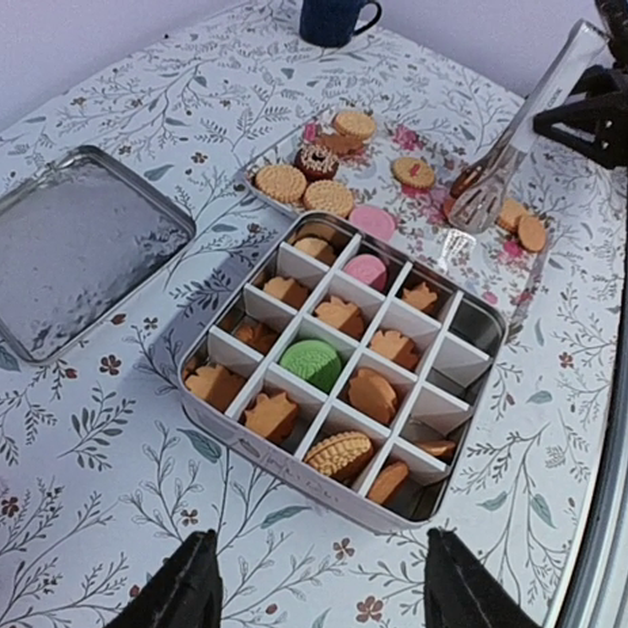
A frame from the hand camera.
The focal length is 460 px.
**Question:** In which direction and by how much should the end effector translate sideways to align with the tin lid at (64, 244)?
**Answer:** 22.4 cm to the left

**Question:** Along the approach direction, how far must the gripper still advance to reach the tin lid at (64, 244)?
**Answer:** about 28.5 cm

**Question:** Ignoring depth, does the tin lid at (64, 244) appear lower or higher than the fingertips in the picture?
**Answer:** higher

